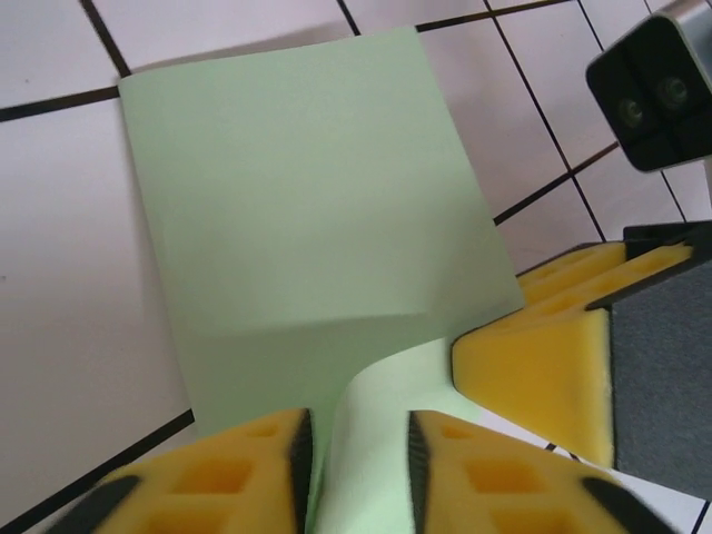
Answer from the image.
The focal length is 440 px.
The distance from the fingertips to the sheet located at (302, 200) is 3.6 inches.
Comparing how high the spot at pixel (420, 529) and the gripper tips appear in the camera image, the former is lower.
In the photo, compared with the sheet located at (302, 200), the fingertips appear lower.
